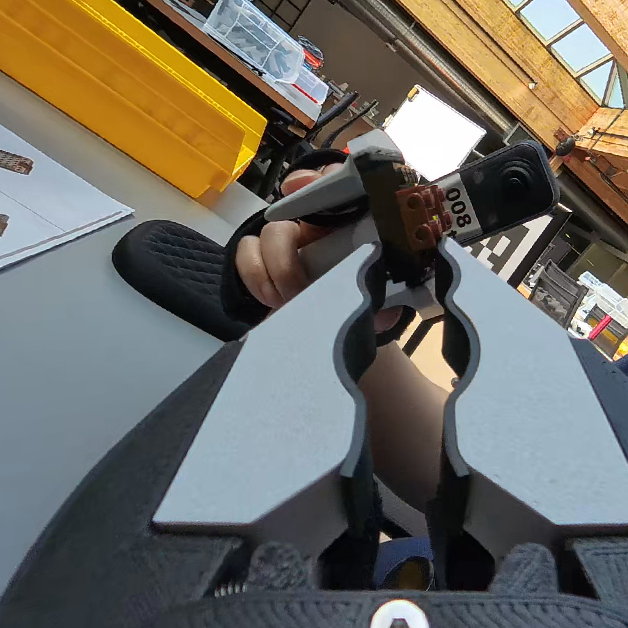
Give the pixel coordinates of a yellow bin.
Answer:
(93, 57)

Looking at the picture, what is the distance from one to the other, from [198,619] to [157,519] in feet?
0.060

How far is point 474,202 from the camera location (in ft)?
0.902

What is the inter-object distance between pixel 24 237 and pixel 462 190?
0.278 meters

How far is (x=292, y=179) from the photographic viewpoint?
233 millimetres

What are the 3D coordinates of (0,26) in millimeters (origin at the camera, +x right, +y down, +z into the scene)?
(-292, -281, 538)

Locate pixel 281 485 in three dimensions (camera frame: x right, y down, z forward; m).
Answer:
(-0.003, 0.024, 0.072)

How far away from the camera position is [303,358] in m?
0.093

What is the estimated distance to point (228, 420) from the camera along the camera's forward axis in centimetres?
8.4

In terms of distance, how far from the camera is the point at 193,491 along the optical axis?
0.244ft

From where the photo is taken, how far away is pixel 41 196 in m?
0.411

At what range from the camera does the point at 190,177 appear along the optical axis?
1.943 ft

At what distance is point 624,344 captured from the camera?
12.265 feet
